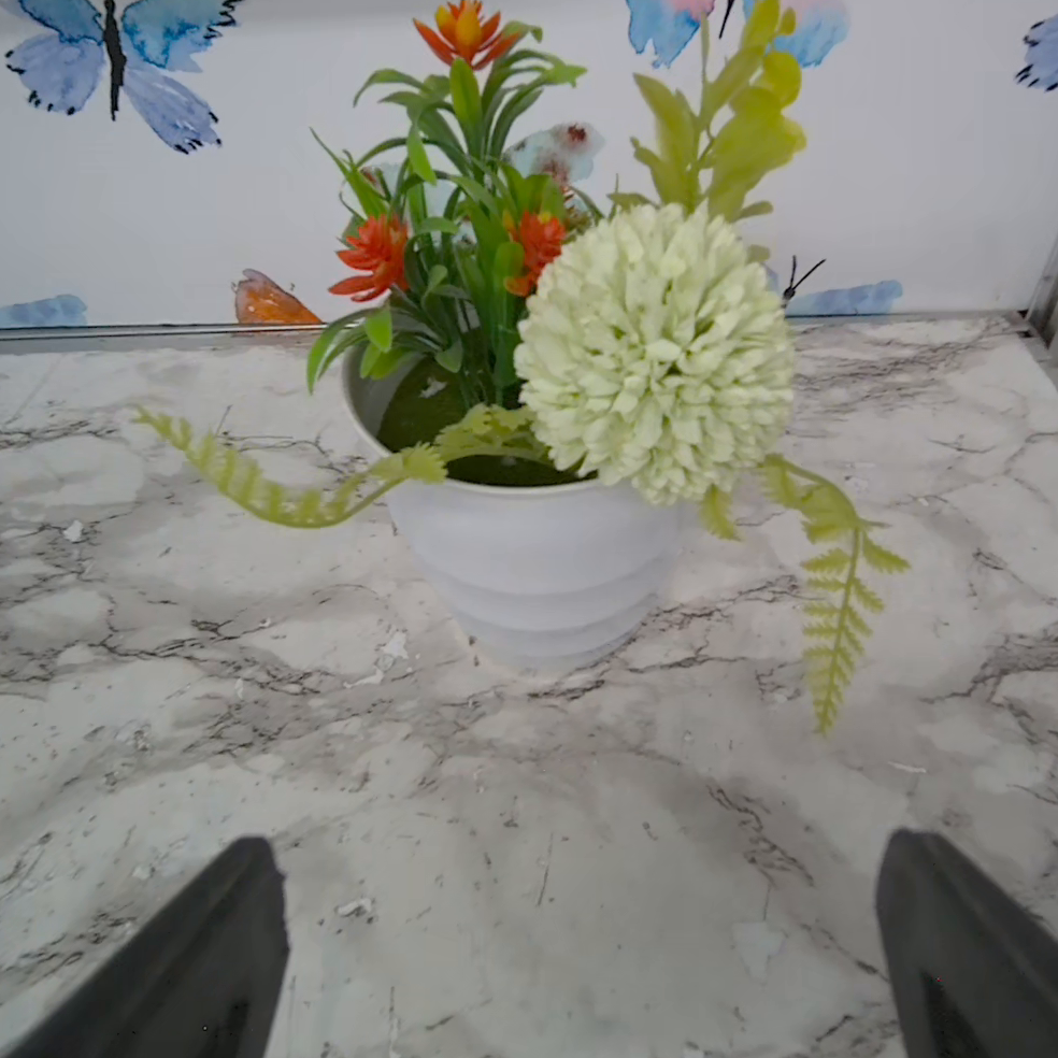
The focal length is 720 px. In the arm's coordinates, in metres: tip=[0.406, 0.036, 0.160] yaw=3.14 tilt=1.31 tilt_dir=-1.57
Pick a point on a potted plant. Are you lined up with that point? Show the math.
Potted plant: pixel (537, 567)
Spot straight below the gripper: below the picture
Error right in the picture ~ -0.011 m
Error up in the picture ~ 0.107 m
Picture right, in the arm's axes = (cos(yaw), sin(yaw)) = (cos(3.14), sin(3.14)) = (-1.000, 0.002)
Picture up, in the arm's axes = (-sin(yaw), cos(yaw)) = (-0.002, -1.000)
Move = error right * picture right + error up * picture up = -0.011 * (-1.000, 0.002) + 0.107 * (-0.002, -1.000) = (0.011, -0.107) m
Goal = tip + move = (0.406, 0.036) + (0.011, -0.107) = (0.417, -0.071) m
Length of the move = sqrt(0.011**2 + (-0.107)**2) = 0.108 m
Lined up (within 0.02 m)? 0.108 >= 0.02, so no
